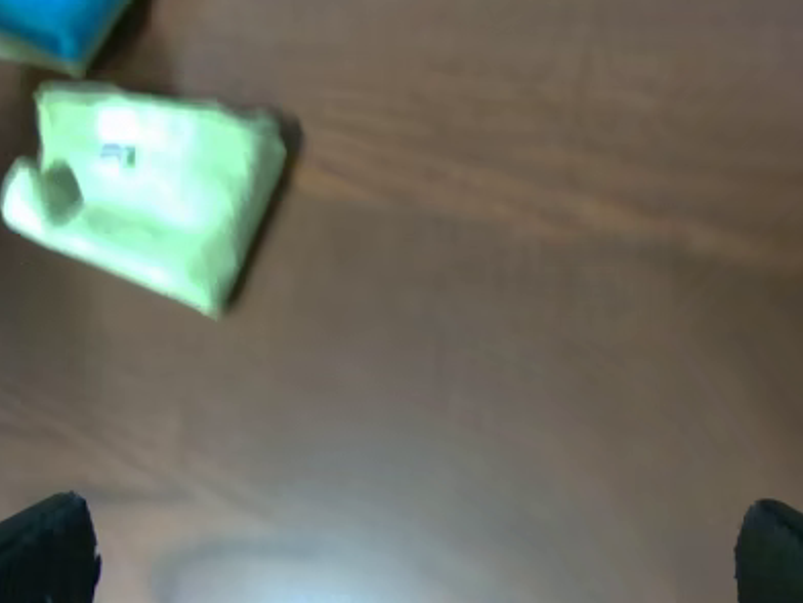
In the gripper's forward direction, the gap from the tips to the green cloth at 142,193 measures 30.0cm.
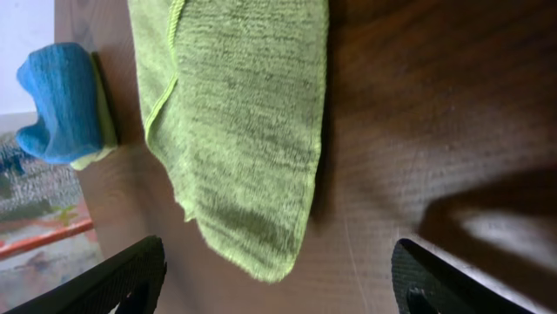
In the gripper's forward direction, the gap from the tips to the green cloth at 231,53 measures 7.0cm.
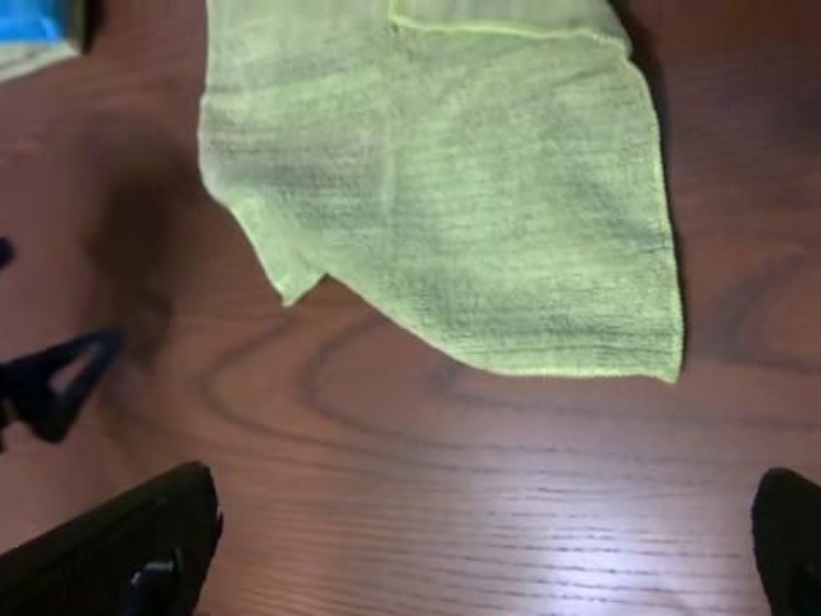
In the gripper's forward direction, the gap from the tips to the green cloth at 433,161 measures 23.8cm.
